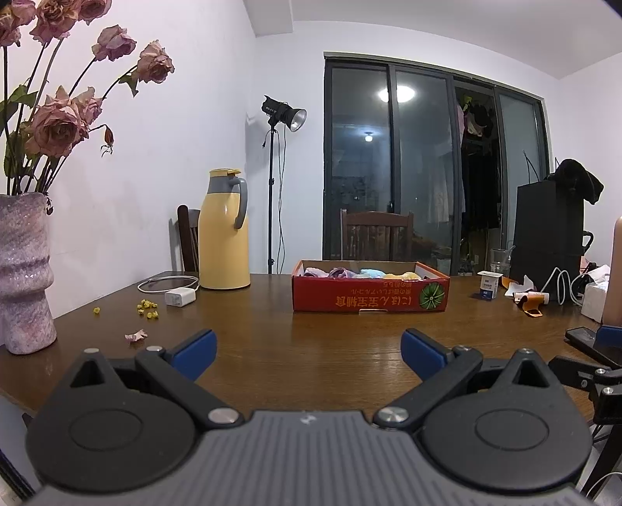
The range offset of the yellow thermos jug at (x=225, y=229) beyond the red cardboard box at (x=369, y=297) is 13.7 cm.
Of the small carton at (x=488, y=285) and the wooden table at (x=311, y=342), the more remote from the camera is the small carton.
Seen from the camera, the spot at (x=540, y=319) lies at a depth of 46.4 cm.
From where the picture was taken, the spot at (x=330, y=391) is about 30.0 cm away.
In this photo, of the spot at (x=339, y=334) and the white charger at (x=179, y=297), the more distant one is the white charger at (x=179, y=297).
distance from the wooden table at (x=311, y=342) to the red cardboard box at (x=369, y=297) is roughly 18.0 cm
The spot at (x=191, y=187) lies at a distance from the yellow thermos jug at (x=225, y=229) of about 61.0 cm.
